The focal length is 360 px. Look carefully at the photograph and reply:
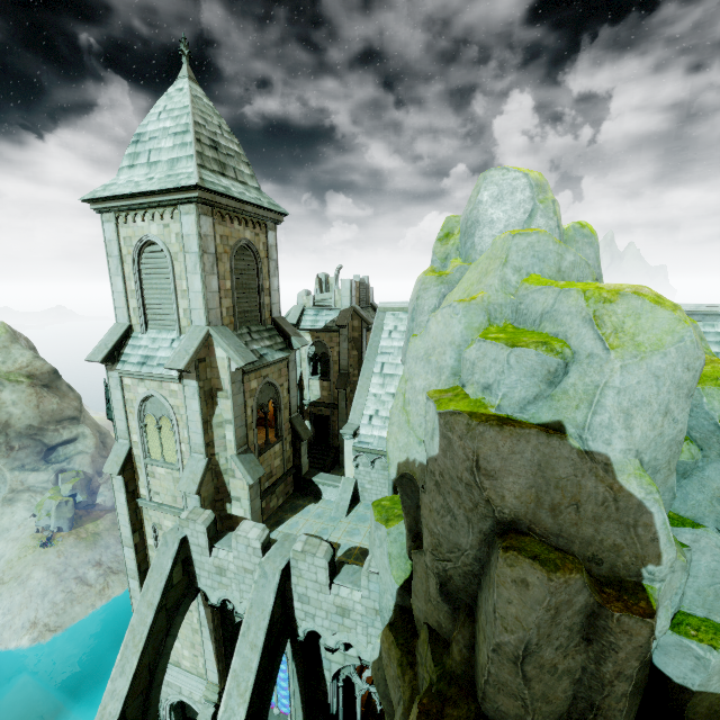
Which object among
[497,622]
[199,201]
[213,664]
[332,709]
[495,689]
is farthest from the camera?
[213,664]

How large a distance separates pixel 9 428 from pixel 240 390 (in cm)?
6076

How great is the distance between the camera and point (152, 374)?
1387cm

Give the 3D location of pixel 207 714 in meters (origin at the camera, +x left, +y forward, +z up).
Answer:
(6.56, 15.49, -15.27)

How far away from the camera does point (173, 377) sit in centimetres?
1351

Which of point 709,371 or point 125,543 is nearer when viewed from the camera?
point 709,371

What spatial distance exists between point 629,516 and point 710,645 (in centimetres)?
286

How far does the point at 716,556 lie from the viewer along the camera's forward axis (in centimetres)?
588

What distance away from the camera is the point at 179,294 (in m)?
13.9

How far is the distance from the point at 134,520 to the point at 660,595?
18191 millimetres

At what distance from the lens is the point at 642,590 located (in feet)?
16.4

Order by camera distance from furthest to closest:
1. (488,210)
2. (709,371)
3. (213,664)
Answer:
(213,664) > (488,210) > (709,371)

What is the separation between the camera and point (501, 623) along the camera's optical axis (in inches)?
194

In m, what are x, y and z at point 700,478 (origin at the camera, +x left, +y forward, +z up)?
(-5.68, 6.00, -1.98)

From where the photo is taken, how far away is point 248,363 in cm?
1355

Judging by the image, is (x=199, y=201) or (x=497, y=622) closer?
(x=497, y=622)

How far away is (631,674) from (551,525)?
2064 millimetres

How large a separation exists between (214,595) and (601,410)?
14534mm

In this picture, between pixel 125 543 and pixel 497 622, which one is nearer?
pixel 497 622

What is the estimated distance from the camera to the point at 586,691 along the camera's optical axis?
5148mm

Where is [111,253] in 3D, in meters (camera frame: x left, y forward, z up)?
(10.06, 14.60, 4.31)

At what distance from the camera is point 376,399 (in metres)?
18.3

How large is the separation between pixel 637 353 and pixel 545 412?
146 centimetres
